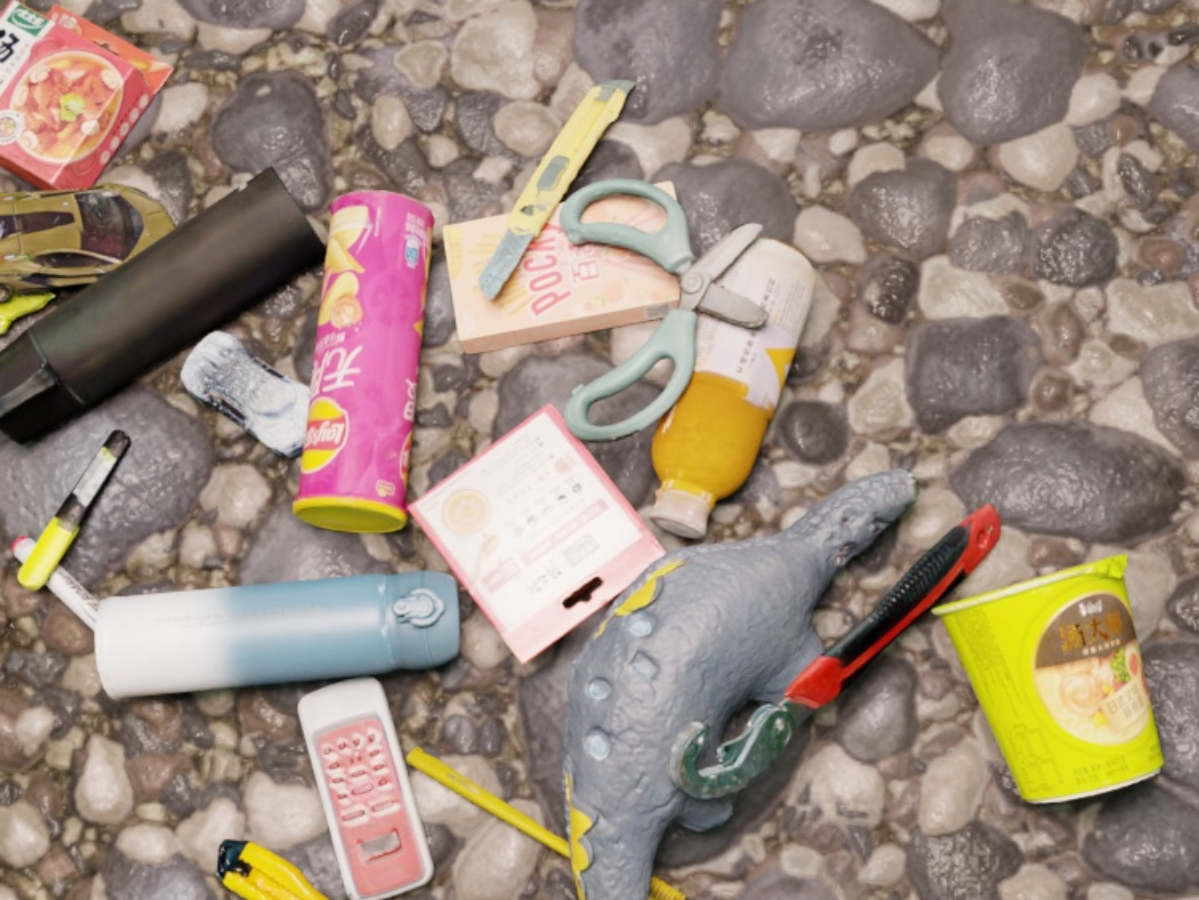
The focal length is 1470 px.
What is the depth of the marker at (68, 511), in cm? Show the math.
Opposite edges: (127, 435), (23, 587)
True size across the line of sight ~ 12.1 cm
Apparent size = sqrt((127 - 23)**2 + (587 - 435)**2) = 184 px
Depth = focal length * true size / apparent size = 1470 * 12.1 / 184 = 96.7 cm
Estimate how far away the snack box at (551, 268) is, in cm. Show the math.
Opposite edges: (454, 320), (677, 278)
True size across the line of sight ~ 15.0 cm
Apparent size = sqrt((677 - 454)**2 + (320 - 278)**2) = 227 px
Depth = focal length * true size / apparent size = 1470 * 15.0 / 227 = 97.1 cm
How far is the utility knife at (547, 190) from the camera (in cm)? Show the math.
Opposite edges: (618, 81), (479, 288)
True size across the line of sight ~ 16.5 cm
Apparent size = sqrt((618 - 479)**2 + (288 - 81)**2) = 249 px
Depth = focal length * true size / apparent size = 1470 * 16.5 / 249 = 97.4 cm
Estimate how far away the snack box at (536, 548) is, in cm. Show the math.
Opposite edges: (477, 454), (595, 612)
True size across the line of sight ~ 12.3 cm
Apparent size = sqrt((595 - 477)**2 + (612 - 454)**2) = 197 px
Depth = focal length * true size / apparent size = 1470 * 12.3 / 197 = 91.8 cm
